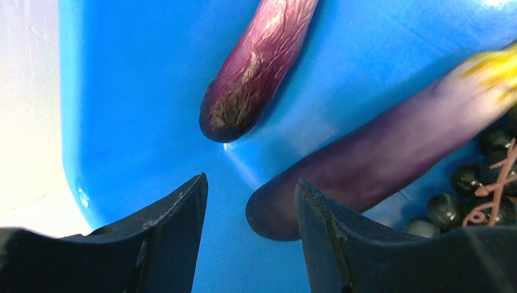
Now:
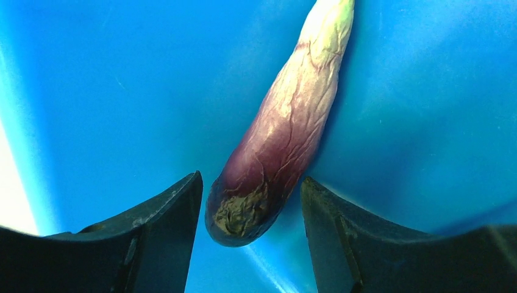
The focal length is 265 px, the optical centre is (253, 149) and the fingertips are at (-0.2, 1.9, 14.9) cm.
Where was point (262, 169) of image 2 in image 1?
[258, 58]
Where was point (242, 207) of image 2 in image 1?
[239, 95]
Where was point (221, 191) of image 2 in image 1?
[221, 82]
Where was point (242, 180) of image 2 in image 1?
[240, 70]
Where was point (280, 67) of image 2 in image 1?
out of view
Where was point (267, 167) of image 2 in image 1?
[262, 57]
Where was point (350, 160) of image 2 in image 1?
[326, 57]
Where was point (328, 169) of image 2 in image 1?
[308, 71]
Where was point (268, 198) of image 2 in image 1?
[261, 87]
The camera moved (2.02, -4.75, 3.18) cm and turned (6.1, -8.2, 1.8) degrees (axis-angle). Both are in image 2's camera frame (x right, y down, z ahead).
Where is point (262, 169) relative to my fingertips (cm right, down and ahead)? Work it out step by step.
Match in image 1: (258, 58)
Lens distortion: small
Without the rotation = (258, 58) rotated by (-6.1, 8.2, -1.8) degrees = (293, 87)
Disparity in y = 87 - 169 = -82 px
Pixels from centre = 87 - 149 = -62 px
Depth = (focal length * move down - pixels from centre * move ahead) / disparity = (265 * (-4.75) - (-62) * 3.18) / (-82) = (-1258.75 - (-197.16)) / (-82) = -1061.59 / (-82) = 12.9 cm
Right of the camera = (x - centre x) * depth / focal length = (262 - 253) * 12.9 / 265 = 0.4 cm
Down from the camera = (y - centre y) * depth / focal length = (169 - 149) * 12.9 / 265 = 1.0 cm
From the fingertips = (right, down, depth) - fingertips = (0.4, 1.0, 12.9) - (-0.2, 1.9, 14.9) = (0.6, -0.9, -2.0) cm
Between the fingers? no
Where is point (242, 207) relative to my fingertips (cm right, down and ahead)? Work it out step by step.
Match in image 1: (239, 95)
Lens distortion: small
Without the rotation = (239, 95) rotated by (-6.1, 8.2, -1.8) degrees = (276, 124)
Disparity in y = 124 - 207 = -83 px
Pixels from centre = 124 - 149 = -25 px
Depth = (focal length * move down - pixels from centre * move ahead) / disparity = (265 * (-4.75) - (-25) * 3.18) / (-83) = (-1258.75 - (-79.5)) / (-83) = -1179.25 / (-83) = 14.2 cm
Right of the camera = (x - centre x) * depth / focal length = (242 - 253) * 14.2 / 265 = -0.6 cm
Down from the camera = (y - centre y) * depth / focal length = (207 - 149) * 14.2 / 265 = 3.1 cm
From the fingertips = (right, down, depth) - fingertips = (-0.6, 3.1, 14.2) - (-0.2, 1.9, 14.9) = (-0.4, 1.2, -0.7) cm
Between the fingers? yes
